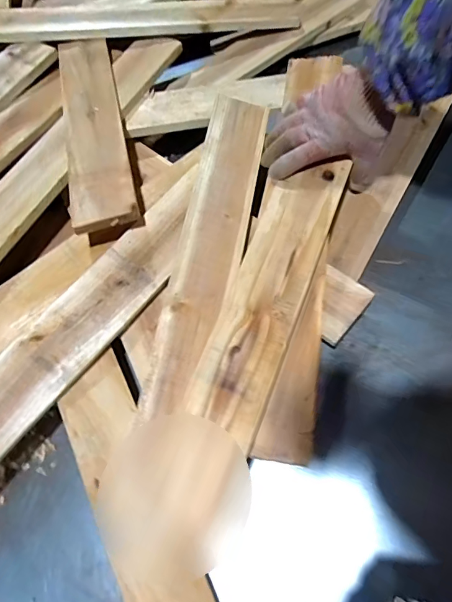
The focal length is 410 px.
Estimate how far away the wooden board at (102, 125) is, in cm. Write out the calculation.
Edges: (80, 41), (107, 230)
True size ≈ 27.5 cm
Size in the image = √((107 - 80)² + (230 - 41)²) = 191 px
Depth = focal length × true size / size in the image = 410 × 27.5 / 191 = 59.0 cm
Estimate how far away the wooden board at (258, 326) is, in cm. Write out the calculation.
Edges: (348, 161), (241, 449)
True size ≈ 34.9 cm
Size in the image = √((348 - 241)² + (449 - 161)²) = 307 px
Depth = focal length × true size / size in the image = 410 × 34.9 / 307 = 46.6 cm
